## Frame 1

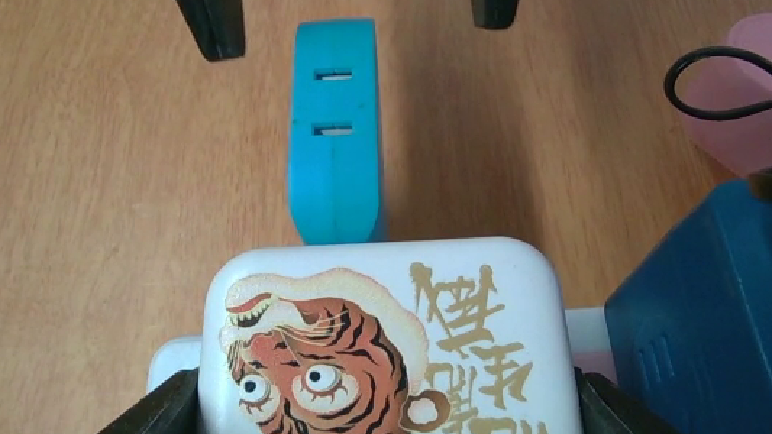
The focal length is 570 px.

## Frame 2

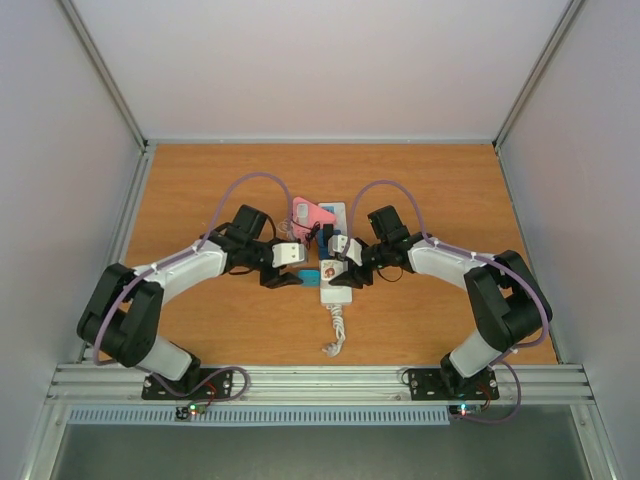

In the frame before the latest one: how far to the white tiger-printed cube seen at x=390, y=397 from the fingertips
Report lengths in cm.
1.7 cm

